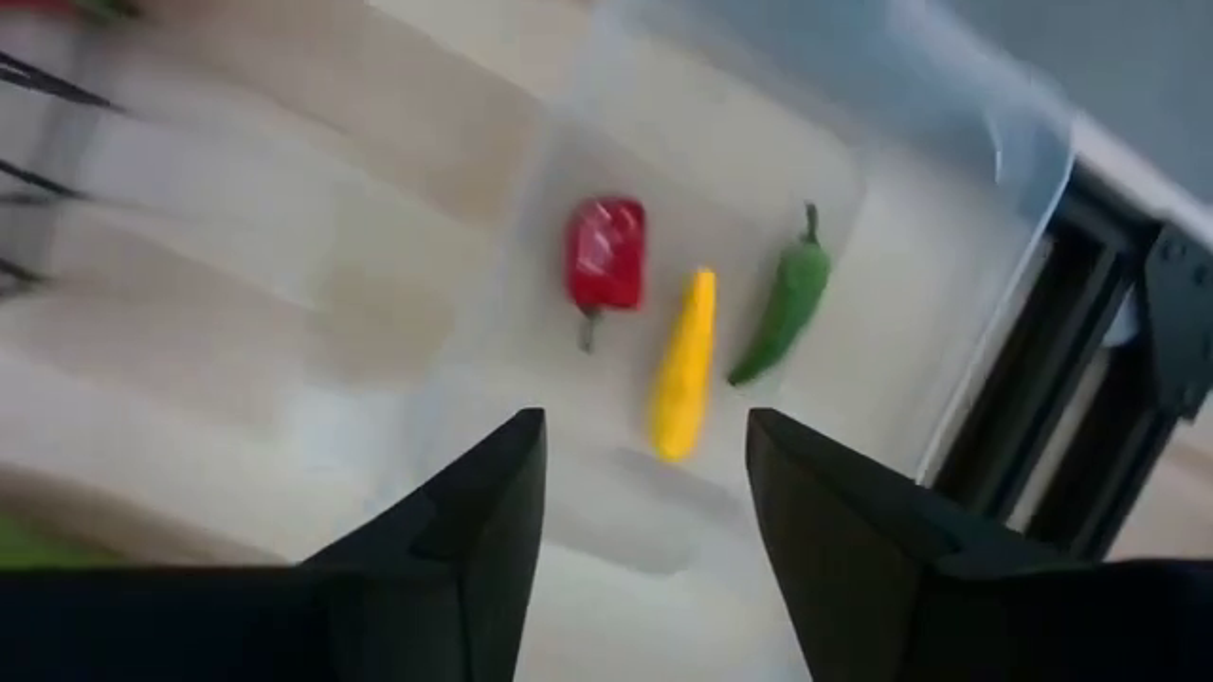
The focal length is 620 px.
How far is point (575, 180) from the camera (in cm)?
19.6
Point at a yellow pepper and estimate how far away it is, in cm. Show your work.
Pixel: (685, 360)
Edge pixels: (670, 461), (698, 270)
Size in pixels = √((698 − 670)² + (461 − 270)²) = 193 px
Actual size ≈ 6.5 cm
Distance = focal length × actual size ÷ size in pixels = 620 × 6.5 ÷ 193 = 20.9 cm
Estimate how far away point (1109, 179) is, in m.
0.22
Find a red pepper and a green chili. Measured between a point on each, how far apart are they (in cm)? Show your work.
Red pepper: at (607, 254), depth ≈ 18.7 cm
Green chili: at (787, 311), depth ≈ 20.6 cm
Gap in the image plane ≈ 6.3 cm
Depth gap = 20.6 − 18.7 = 1.9 cm
Distance = √(gap in the image plane² + depth gap²) = √(6.3² + 1.9²) = 6.6 cm
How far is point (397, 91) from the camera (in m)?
0.18
